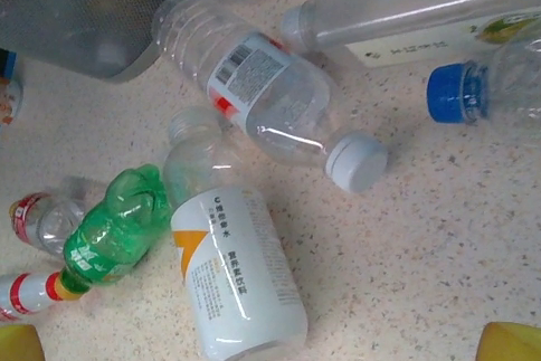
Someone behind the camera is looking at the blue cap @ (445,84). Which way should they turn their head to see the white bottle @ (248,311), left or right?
left
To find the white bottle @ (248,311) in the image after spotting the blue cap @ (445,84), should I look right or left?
left
